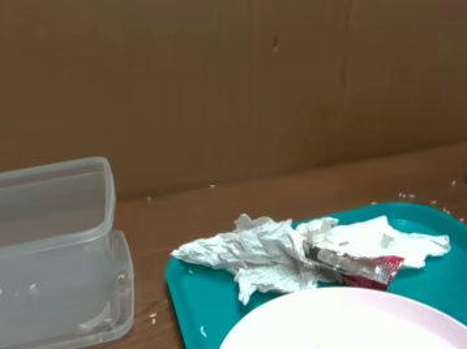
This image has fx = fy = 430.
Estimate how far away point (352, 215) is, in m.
0.467
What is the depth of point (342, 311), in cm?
33.0
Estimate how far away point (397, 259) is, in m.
0.341
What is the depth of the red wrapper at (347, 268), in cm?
33.6
